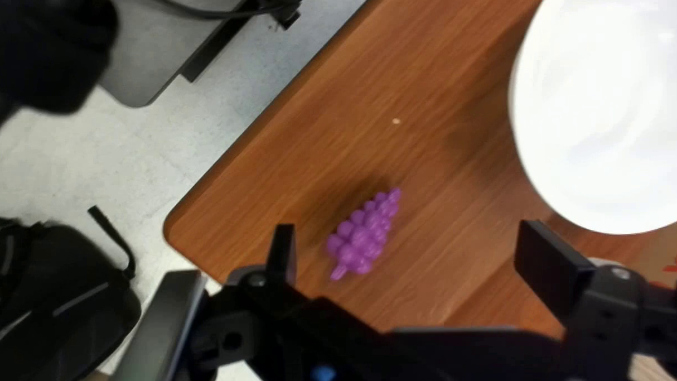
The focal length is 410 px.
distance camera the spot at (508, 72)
33.5cm.
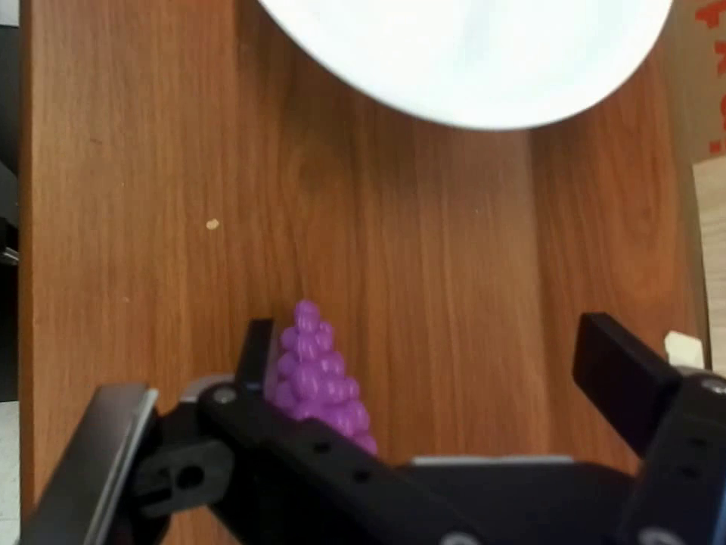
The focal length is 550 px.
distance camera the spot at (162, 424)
11.1cm.
